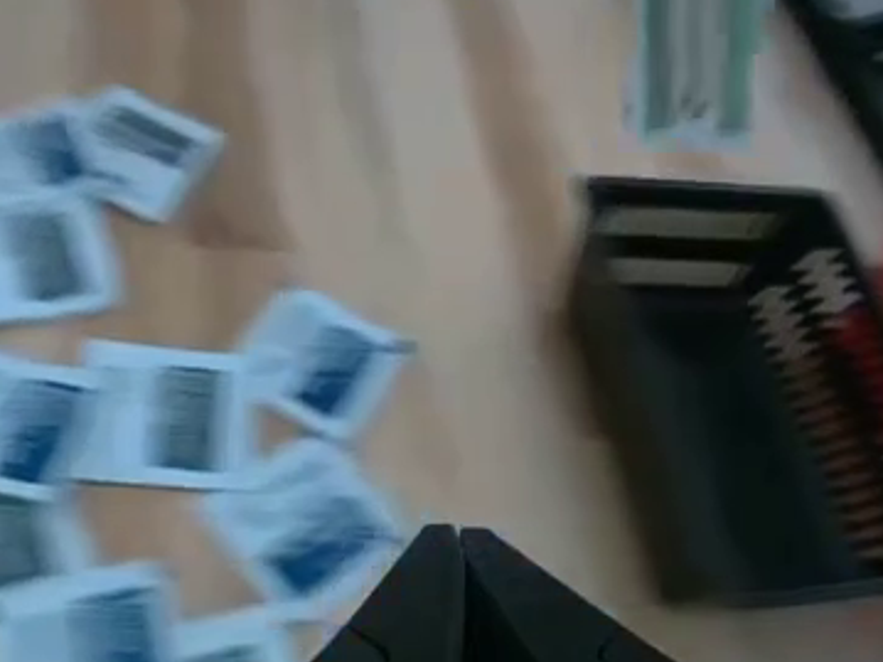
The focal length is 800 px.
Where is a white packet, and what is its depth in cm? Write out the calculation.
Position in the image: (170, 439)
Endpoints: (97, 410), (254, 423)
Size in the image = √((254 − 97)² + (423 − 410)²) = 158 px
True size ≈ 5.0 cm
Depth = focal length × true size ÷ size in the image = 800 × 5.0 ÷ 158 = 25.3 cm
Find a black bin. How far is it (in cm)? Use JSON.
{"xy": [805, 493], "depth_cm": 30.3}
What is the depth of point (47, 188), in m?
0.288
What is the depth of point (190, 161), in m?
0.312
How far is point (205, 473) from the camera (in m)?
0.253
